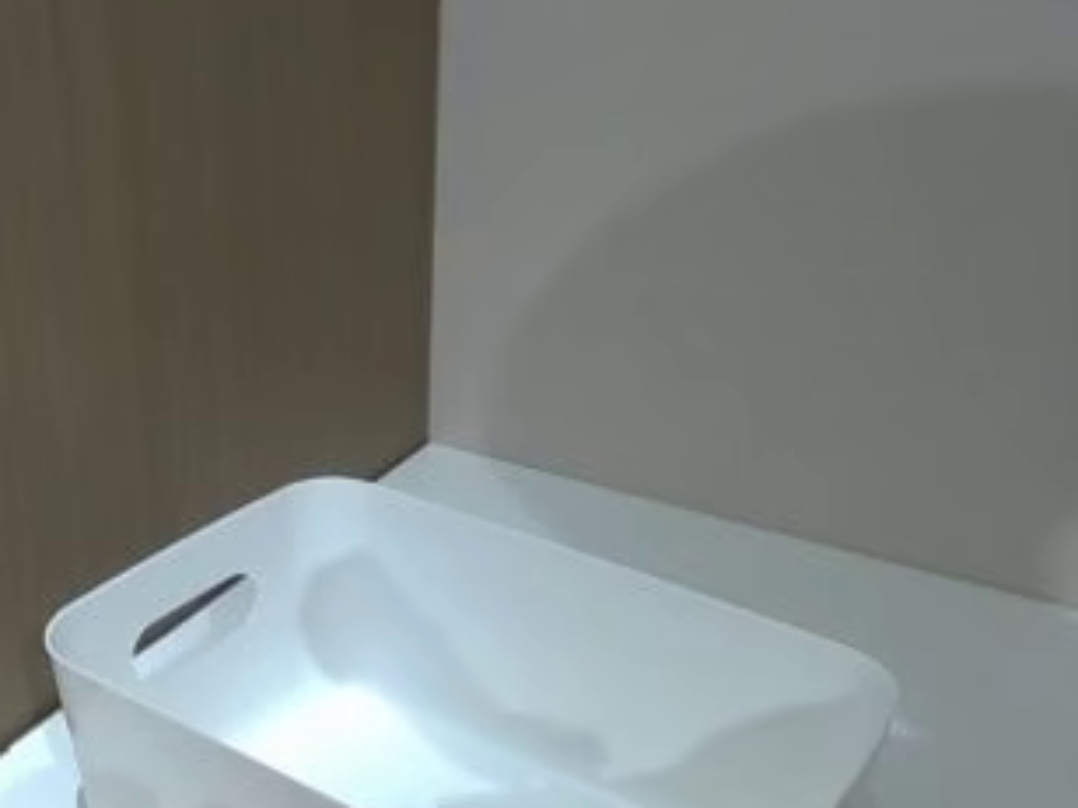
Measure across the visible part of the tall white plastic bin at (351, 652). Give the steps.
Actual span ≈ 31.8 cm
Edges: (69, 723), (887, 675)
Apparent span = sqrt((887 - 69)^2 + (723 - 675)^2) = 819 px
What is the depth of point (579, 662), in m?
0.63
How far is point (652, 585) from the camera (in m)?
0.59
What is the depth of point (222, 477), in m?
0.78
